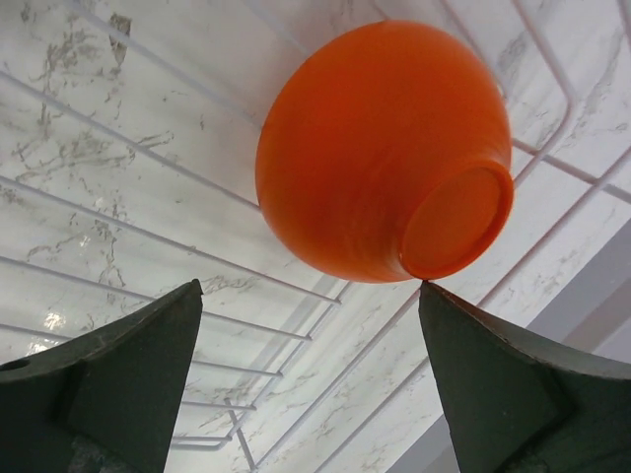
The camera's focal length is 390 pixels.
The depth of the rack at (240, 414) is 280 millimeters.
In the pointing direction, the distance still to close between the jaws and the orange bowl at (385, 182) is 10 millimeters.
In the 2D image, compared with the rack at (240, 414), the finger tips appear higher.
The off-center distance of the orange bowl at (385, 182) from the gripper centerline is 24 millimeters to the right.
